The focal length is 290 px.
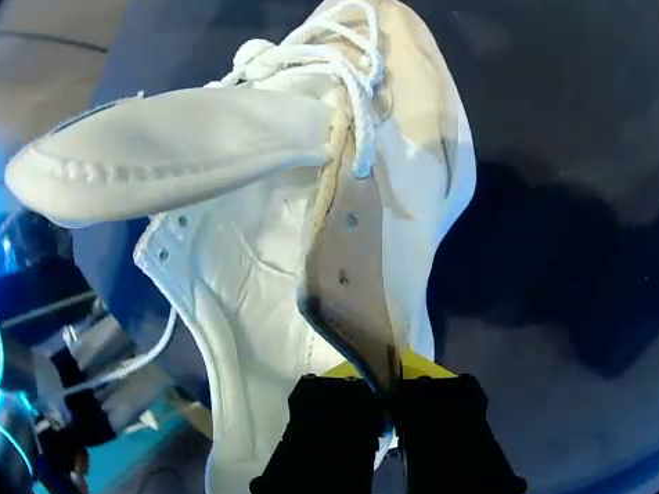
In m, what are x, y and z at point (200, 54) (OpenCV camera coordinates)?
(-0.173, -0.228, 0.276)

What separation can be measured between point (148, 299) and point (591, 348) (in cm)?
54.6

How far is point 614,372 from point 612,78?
0.274 metres

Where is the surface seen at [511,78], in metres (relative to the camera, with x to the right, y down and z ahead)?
(0.131, -0.131, 0.162)

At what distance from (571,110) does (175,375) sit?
1.935ft

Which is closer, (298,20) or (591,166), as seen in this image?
(591,166)

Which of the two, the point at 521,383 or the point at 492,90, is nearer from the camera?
the point at 492,90

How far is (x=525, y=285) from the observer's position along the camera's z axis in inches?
7.28

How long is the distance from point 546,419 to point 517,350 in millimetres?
100

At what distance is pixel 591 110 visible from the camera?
138mm

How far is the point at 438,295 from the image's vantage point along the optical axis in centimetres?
21.4

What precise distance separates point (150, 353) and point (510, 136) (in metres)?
0.568

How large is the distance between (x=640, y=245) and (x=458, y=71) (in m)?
0.213

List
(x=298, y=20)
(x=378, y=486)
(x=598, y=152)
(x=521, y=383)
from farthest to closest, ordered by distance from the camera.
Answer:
1. (x=378, y=486)
2. (x=298, y=20)
3. (x=521, y=383)
4. (x=598, y=152)

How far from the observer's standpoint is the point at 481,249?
195 millimetres

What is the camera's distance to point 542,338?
18.4 centimetres

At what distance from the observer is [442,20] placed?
17.3 centimetres

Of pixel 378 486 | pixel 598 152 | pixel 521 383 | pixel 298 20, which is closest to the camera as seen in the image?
pixel 598 152

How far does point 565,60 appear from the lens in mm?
138

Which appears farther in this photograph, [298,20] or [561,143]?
[298,20]

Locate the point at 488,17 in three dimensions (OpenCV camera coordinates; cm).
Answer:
(11.8, -19.2, 15.7)

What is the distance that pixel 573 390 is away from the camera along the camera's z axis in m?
0.174

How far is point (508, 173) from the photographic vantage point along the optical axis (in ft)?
0.583
